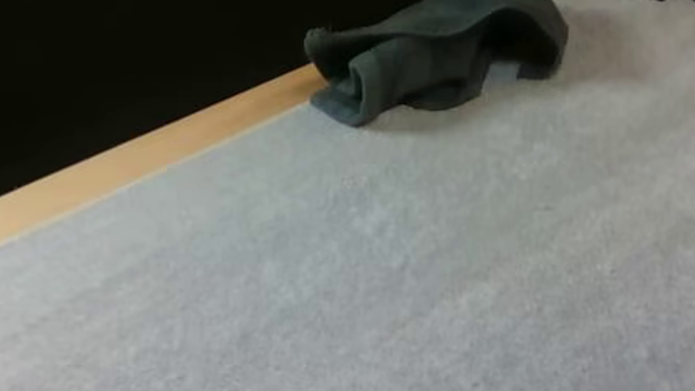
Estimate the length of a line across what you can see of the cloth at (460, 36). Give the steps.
Real size ~ 19.2 cm
Endpoints: (328, 79), (555, 6)
Apparent size = sqrt((555 - 328)**2 + (79 - 6)**2) = 238 px
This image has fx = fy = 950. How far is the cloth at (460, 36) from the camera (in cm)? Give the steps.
Distance from the camera = focal length * real size / apparent size = 950 * 19.2 / 238 = 76.6 cm
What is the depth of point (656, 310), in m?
0.570
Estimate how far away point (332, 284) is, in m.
0.598
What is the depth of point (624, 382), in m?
0.530
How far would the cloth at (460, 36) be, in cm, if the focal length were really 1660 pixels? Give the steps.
Distance from the camera = focal length * real size / apparent size = 1660 * 19.2 / 238 = 133.9 cm
